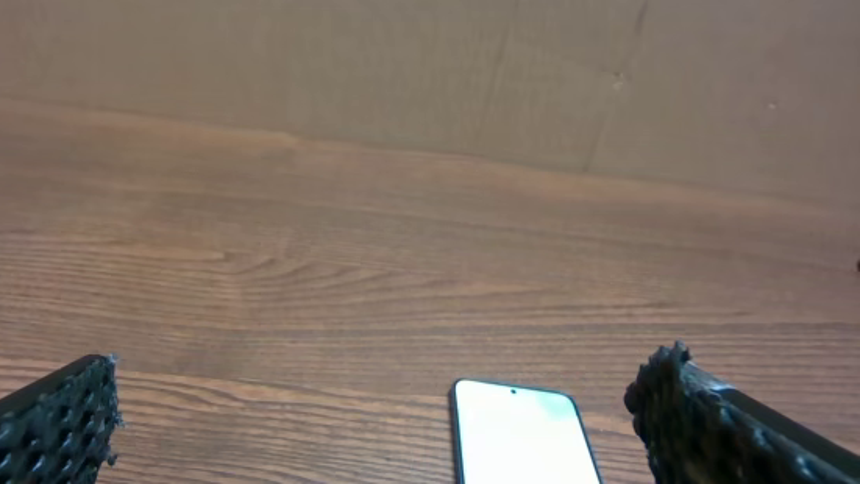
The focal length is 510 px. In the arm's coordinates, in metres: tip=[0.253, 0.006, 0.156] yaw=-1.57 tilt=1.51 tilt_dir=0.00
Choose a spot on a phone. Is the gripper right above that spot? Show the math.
Phone: pixel (522, 444)
Where the gripper would land: below the picture
Gap right in the picture ≈ 0.114 m
Gap up in the picture ≈ 0.111 m
Picture right, in the arm's axes = (cos(yaw), sin(yaw)) = (cos(-1.57), sin(-1.57)) = (0.001, -1.000)
Picture up, in the arm's axes = (-sin(yaw), cos(yaw)) = (1.000, 0.001)
Move = gap right * picture right + gap up * picture up = 0.114 * (0.001, -1.000) + 0.111 * (1.000, 0.001) = (0.111, -0.114) m
New position = tip + move = (0.253, 0.006) + (0.111, -0.114) = (0.364, -0.108) m
Distance to move = sqrt(0.111^2 + (-0.114)^2) = 0.159 m
Lined up (within 0.02 m)? 0.159 >= 0.02, so no
